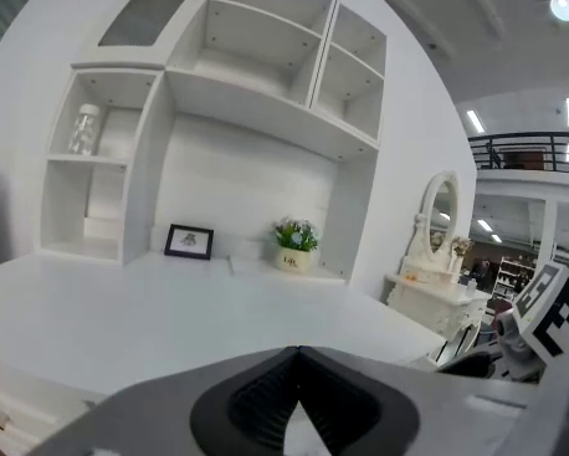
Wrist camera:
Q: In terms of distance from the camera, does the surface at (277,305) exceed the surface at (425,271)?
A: no
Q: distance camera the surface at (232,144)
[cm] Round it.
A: Looks like 68cm.
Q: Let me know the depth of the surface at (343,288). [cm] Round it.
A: It's 57cm away.
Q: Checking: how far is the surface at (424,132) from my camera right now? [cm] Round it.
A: The surface at (424,132) sits about 108cm away.
